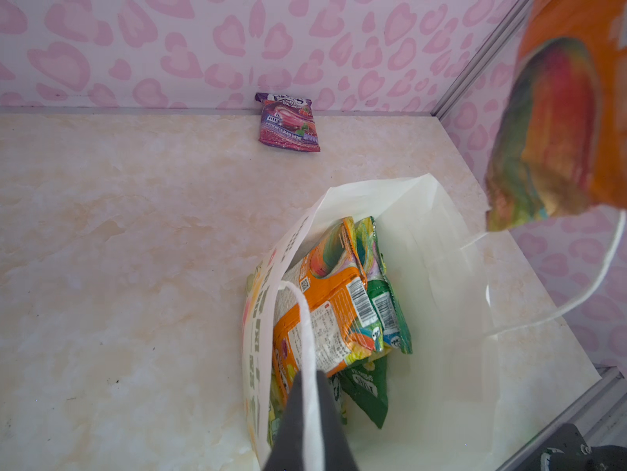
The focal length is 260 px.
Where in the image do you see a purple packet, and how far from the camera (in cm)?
[288,122], 53.8 cm

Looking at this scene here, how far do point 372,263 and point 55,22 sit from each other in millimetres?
537

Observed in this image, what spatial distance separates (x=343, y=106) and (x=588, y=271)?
2.227ft

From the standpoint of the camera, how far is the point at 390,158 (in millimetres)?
653

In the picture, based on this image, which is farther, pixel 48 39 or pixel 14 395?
pixel 48 39

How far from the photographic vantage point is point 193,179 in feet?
1.506

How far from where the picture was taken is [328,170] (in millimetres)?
570

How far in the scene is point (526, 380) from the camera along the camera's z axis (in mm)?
506

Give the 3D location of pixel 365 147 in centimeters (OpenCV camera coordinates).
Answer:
(12.3, -20.0, 64.0)

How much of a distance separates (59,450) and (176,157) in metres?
0.395

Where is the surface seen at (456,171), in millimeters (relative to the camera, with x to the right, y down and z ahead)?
(385, -162, 716)

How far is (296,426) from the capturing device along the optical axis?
0.224 feet

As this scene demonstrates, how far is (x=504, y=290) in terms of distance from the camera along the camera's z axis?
0.586 metres

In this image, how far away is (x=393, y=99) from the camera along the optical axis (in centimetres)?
73.9

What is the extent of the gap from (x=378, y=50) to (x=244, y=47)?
0.984 ft

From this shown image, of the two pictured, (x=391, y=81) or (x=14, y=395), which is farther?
(x=391, y=81)

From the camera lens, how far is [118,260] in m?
0.369

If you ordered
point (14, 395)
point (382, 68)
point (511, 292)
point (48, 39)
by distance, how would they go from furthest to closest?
point (382, 68), point (511, 292), point (48, 39), point (14, 395)
